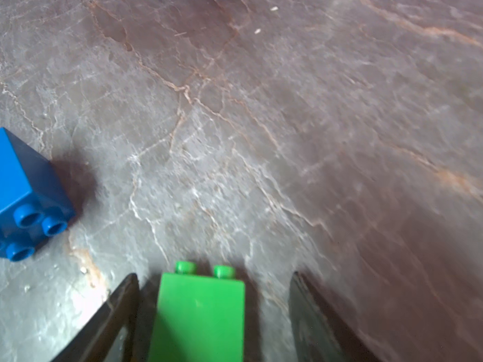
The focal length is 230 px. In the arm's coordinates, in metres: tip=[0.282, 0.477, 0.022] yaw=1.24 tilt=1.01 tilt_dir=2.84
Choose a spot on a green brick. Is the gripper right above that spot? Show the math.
Green brick: pixel (200, 320)
Going straight down, the gripper lands at: (206, 288)
Error right in the picture: about -0.002 m
Error up in the picture: about -0.010 m
Picture right, in the arm's axes = (cos(yaw), sin(yaw)) = (cos(1.24), sin(1.24)) = (0.325, 0.946)
Picture up, in the arm's axes = (-sin(yaw), cos(yaw)) = (-0.946, 0.325)
Move = error right * picture right + error up * picture up = -0.002 * (0.325, 0.946) + (-0.010) * (-0.946, 0.325) = (0.009, -0.005) m
New position = tip + move = (0.282, 0.477) + (0.009, -0.005) = (0.291, 0.472) m
Distance to move = sqrt(0.009^2 + (-0.005)^2) = 0.010 m
Lined up (within 0.02 m)? 0.010 < 0.02, so yes
